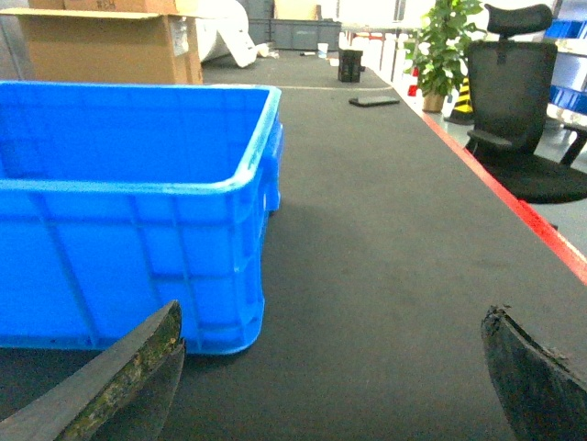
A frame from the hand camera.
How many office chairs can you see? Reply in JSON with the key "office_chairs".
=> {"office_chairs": 1}
Which is the closer of the two, point [329, 305] or point [163, 67]?
=> Point [329, 305] is closest.
Judge whether point [160, 276] lies more than 40 cm away from the camera.
=> No
Please determine whether point [147, 422] is closer to the camera than the red edge strip at pixel [514, 207].
=> Yes
Tell me if point [185, 73] is nearer to the camera than 52 cm.
=> No
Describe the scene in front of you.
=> I'm looking along a dark grey surface with a red edge on the right, and a large, open blue bin sits on the left. Farther back there is a cardboard box and a few smaller items, with a black office chair and a green leafy plant off to the right. My two dark gripper fingers show at the bottom corners of the view.
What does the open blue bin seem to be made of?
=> Plastic
